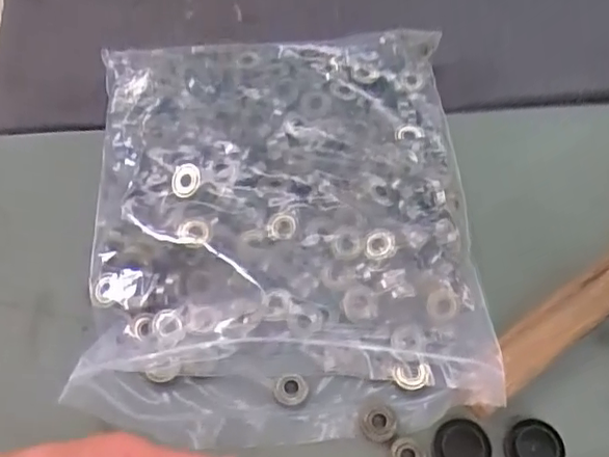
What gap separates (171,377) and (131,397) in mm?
25

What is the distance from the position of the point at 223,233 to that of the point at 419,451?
0.167m

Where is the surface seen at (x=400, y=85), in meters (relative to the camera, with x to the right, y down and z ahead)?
(0.069, -0.103, 0.436)

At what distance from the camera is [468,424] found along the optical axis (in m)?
0.347

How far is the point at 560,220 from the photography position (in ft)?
1.512

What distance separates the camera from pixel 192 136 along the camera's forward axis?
15.19 inches

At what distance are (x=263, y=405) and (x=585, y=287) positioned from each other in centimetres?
20.3

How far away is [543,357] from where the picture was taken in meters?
0.350

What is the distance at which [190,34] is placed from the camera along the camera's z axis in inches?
21.04

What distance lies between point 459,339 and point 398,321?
37 millimetres

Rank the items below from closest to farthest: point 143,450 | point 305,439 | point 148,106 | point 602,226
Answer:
point 143,450, point 305,439, point 148,106, point 602,226

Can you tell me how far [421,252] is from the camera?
367 mm

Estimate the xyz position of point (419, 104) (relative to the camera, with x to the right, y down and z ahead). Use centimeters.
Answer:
(8.3, -9.0, 43.6)

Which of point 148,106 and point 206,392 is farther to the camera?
point 148,106

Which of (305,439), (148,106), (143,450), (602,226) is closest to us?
(143,450)

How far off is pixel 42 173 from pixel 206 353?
291 millimetres

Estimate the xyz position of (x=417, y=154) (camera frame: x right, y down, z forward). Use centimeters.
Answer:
(7.4, -4.9, 39.9)

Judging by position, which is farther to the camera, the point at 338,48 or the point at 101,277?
the point at 338,48

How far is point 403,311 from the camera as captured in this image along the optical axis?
0.361 m

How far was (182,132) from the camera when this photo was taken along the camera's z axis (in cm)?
39.2

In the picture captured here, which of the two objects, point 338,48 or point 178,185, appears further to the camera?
point 338,48

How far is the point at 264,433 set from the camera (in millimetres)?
353

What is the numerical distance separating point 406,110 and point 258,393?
0.718ft
